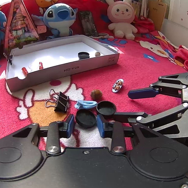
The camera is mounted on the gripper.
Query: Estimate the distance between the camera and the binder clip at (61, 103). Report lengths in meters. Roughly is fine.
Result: about 0.18 m
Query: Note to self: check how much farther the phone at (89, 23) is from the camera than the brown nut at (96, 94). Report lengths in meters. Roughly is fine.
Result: about 0.31 m
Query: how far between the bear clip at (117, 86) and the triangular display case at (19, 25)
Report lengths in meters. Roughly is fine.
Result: about 0.43 m
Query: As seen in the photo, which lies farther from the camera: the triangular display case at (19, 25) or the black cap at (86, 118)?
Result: the triangular display case
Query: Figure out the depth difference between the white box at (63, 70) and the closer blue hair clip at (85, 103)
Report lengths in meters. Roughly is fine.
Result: about 0.05 m
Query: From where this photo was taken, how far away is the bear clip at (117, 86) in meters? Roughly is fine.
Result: about 0.23 m
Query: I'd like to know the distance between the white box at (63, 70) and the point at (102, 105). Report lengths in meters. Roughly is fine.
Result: about 0.12 m
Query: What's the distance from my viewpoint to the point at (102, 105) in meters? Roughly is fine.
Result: about 0.19 m
